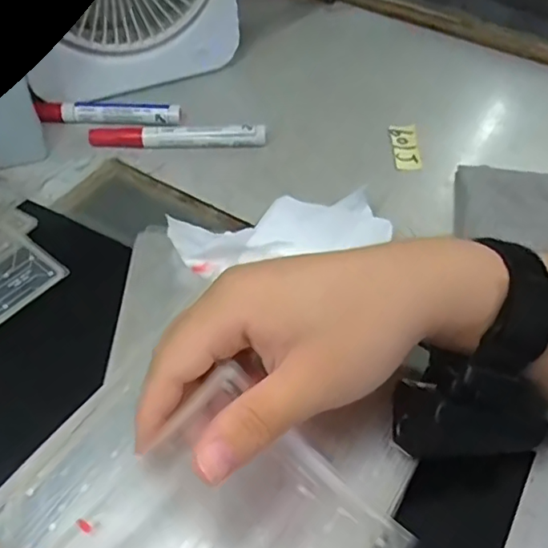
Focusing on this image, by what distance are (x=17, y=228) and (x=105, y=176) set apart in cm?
9.4

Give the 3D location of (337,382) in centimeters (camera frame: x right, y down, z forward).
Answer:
(2.5, 4.3, 22.2)

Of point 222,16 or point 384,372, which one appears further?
point 222,16

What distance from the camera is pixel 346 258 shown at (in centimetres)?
24.3

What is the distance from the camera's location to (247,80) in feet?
1.704

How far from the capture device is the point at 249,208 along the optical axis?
1.354ft

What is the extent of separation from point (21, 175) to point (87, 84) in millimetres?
103

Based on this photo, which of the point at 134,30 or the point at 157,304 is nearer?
the point at 157,304

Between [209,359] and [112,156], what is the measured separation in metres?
0.278

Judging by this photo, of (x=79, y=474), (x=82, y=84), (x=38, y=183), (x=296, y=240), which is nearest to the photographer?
(x=79, y=474)

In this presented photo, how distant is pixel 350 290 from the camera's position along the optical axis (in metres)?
0.225

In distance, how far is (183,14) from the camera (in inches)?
18.88

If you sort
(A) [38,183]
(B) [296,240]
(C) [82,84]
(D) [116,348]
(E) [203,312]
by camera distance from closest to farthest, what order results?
(E) [203,312]
(D) [116,348]
(B) [296,240]
(A) [38,183]
(C) [82,84]

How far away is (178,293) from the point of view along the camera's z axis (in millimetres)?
349

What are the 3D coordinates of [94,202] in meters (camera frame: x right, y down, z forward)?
(-0.134, -0.054, 0.418)

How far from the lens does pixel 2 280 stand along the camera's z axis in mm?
340

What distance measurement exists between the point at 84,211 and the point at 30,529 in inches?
9.24

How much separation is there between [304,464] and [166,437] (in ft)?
0.201

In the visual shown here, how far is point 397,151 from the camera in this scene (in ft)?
1.512

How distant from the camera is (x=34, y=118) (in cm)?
44.8

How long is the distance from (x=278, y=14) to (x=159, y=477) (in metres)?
0.515

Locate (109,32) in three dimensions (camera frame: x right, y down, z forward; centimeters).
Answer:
(-13.7, -20.0, 46.4)

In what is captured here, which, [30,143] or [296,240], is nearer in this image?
[296,240]
